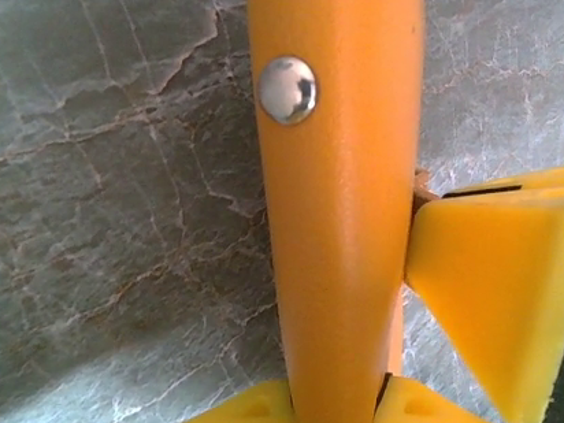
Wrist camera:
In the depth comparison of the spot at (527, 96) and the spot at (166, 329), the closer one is the spot at (166, 329).
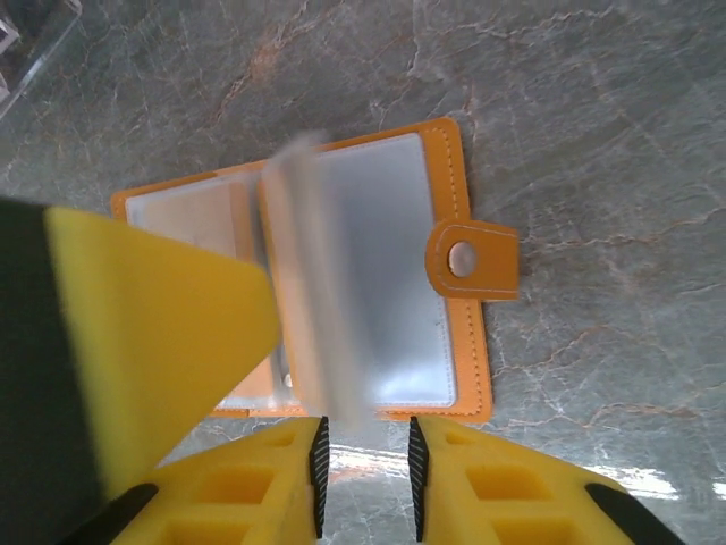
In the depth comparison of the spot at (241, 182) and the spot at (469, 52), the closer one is the spot at (469, 52).
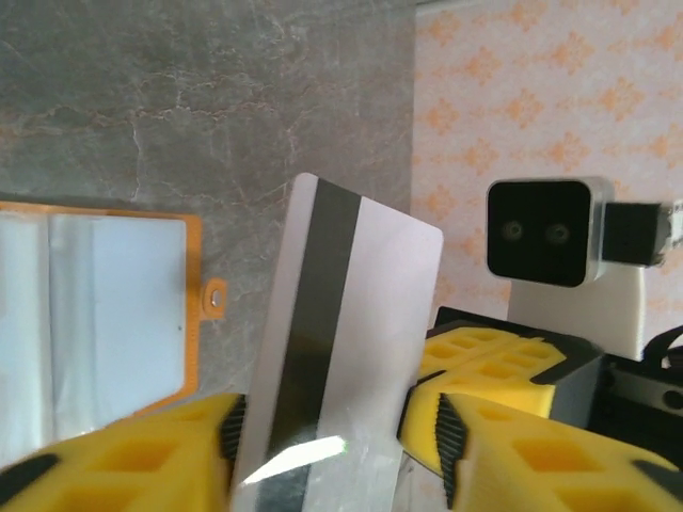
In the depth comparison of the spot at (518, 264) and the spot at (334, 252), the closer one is the spot at (334, 252).
